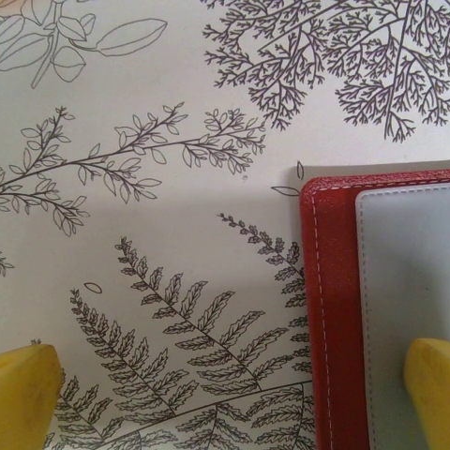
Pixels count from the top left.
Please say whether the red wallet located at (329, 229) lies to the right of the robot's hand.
Yes.
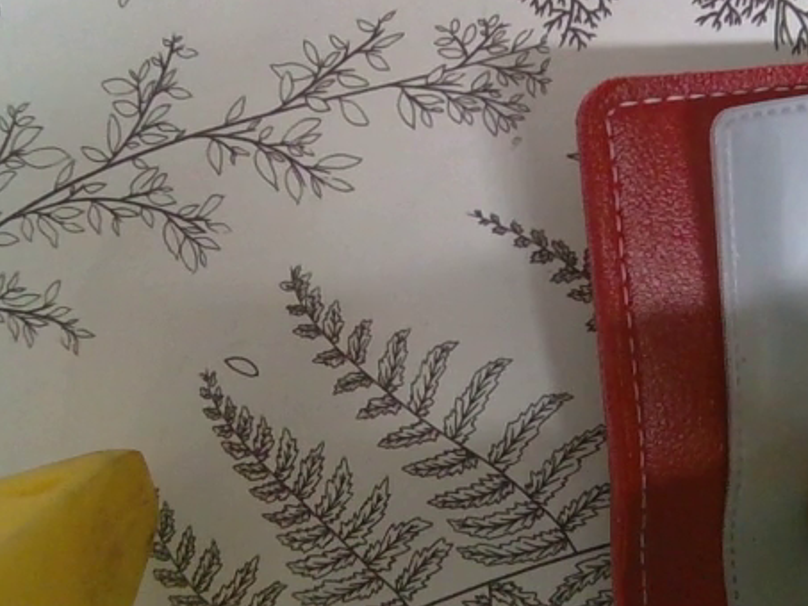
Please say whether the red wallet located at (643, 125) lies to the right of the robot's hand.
Yes.
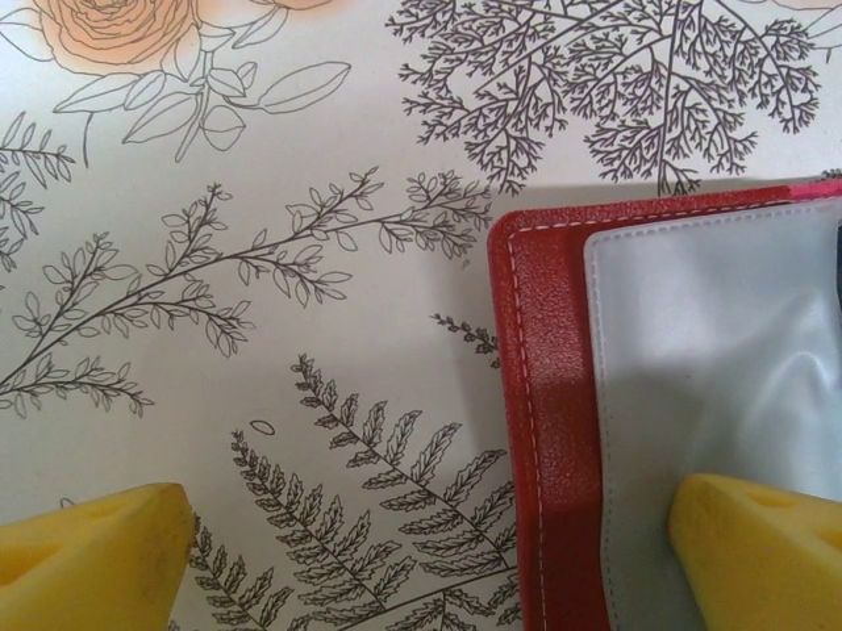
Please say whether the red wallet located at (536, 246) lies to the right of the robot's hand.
Yes.
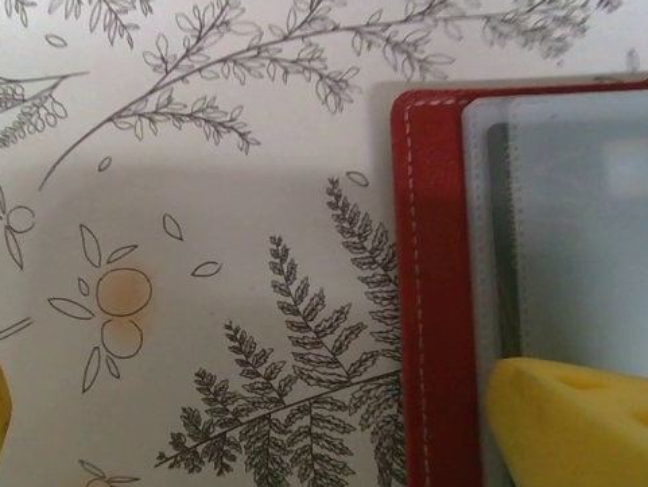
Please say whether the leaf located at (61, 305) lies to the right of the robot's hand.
No.
